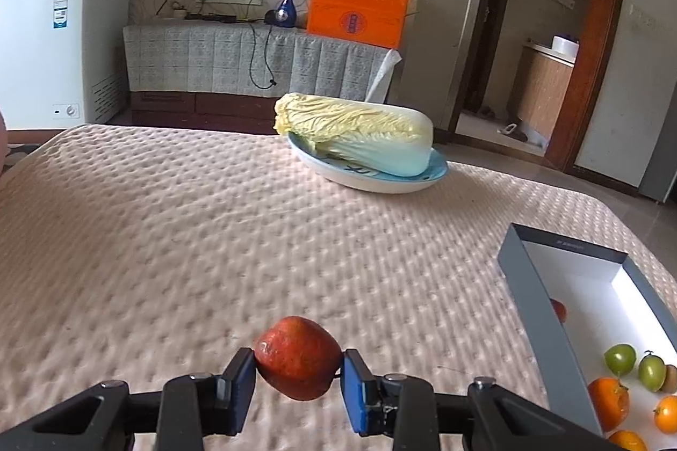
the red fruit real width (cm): 3.1
